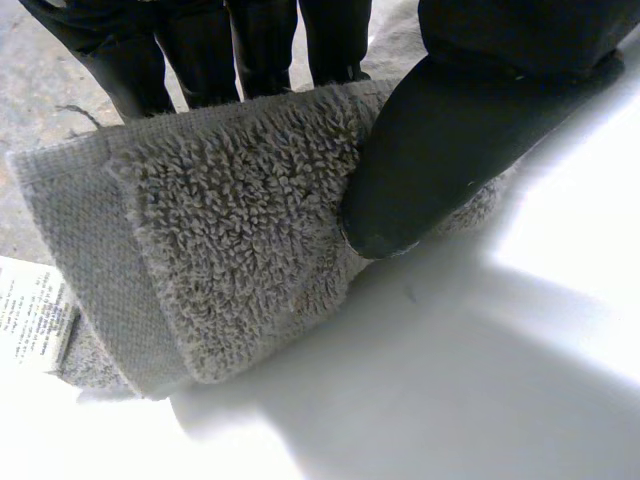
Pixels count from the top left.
| viewer distance to pixel column 46, row 122 | 49 cm. |
| sensor-to-pixel column 23, row 25 distance | 46 cm. |
| range to pixel column 26, row 230 | 51 cm. |
| pixel column 83, row 92 distance to camera | 50 cm. |
| range pixel column 83, row 92 to pixel column 17, row 205 | 17 cm. |
| line length pixel column 20, row 211 to pixel column 23, row 25 | 22 cm. |
| straight-line distance pixel column 46, row 122 to pixel column 107, row 116 | 7 cm. |
| viewer distance to pixel column 107, row 116 | 52 cm. |
